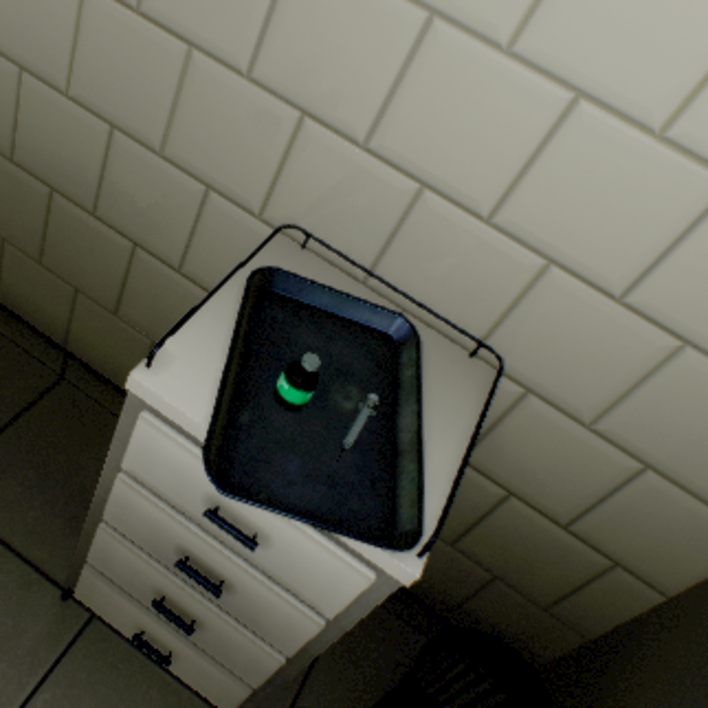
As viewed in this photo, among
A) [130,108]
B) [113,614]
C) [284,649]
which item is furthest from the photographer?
[113,614]

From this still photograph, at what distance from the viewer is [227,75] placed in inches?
49.7

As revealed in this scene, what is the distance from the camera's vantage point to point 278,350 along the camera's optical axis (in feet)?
3.84

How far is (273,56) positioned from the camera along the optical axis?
121 cm

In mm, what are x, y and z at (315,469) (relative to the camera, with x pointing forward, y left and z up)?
(1048, 65, -168)

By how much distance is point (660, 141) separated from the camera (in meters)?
1.10

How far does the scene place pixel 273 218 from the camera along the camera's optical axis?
1405 mm

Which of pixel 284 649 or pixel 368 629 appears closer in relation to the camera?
pixel 284 649

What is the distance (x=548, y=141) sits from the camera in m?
1.15

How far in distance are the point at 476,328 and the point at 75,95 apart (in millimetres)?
955

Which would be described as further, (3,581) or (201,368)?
(3,581)

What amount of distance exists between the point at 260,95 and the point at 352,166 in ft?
0.70

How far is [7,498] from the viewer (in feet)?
5.46

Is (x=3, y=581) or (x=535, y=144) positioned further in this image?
(x=3, y=581)

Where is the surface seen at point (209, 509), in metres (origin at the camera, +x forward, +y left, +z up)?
(1.08, 0.23, -0.24)

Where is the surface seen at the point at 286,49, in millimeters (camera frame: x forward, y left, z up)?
(1198, 123, 529)

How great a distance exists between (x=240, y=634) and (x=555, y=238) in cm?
89

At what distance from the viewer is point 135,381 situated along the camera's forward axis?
1015mm

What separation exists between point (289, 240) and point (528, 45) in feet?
1.78

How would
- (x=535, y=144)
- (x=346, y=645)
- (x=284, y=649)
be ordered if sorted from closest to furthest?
1. (x=535, y=144)
2. (x=284, y=649)
3. (x=346, y=645)

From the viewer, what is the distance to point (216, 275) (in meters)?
1.54

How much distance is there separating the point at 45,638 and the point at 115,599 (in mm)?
245

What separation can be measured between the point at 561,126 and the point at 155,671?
140cm
